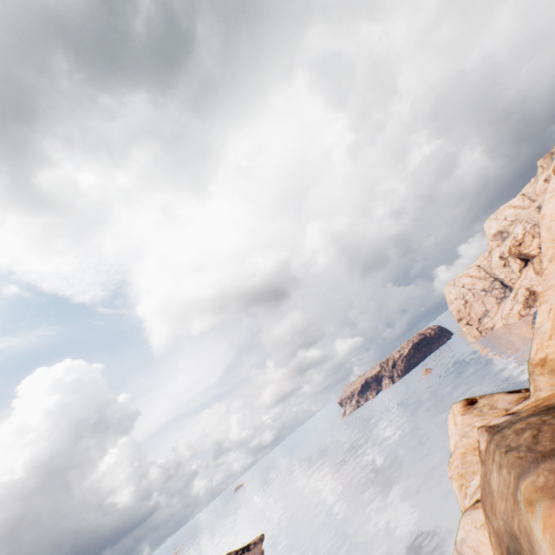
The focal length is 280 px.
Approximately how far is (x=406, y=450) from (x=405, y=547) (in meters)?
37.0

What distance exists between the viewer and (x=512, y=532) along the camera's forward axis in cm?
513

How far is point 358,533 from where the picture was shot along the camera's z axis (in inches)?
2325

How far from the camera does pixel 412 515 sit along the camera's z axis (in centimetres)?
5169

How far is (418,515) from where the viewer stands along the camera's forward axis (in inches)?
1986

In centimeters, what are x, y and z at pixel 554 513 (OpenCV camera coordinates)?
(427, 365, 428)

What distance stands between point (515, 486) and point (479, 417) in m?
16.6

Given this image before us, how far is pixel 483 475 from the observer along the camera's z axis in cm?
671

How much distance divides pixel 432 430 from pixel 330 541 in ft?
127

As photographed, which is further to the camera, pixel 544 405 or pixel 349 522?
pixel 349 522

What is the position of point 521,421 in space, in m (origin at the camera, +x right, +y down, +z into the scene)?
(5.59, 3.31, 6.36)

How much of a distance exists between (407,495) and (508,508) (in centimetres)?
7154

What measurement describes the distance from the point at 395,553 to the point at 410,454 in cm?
3254

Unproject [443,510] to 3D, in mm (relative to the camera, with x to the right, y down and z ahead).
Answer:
(28164, 39488, 47062)

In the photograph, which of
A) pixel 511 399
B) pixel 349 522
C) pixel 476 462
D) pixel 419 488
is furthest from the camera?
pixel 349 522

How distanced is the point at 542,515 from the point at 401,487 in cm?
7733

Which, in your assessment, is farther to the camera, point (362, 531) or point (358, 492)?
point (358, 492)

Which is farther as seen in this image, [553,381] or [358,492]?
[358,492]

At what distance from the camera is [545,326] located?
36.6 ft

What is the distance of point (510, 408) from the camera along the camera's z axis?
17.2 metres

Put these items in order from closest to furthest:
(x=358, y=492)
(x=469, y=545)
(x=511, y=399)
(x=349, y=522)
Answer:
(x=469, y=545)
(x=511, y=399)
(x=349, y=522)
(x=358, y=492)

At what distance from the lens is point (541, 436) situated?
5.57m

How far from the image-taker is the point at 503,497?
18.4 feet
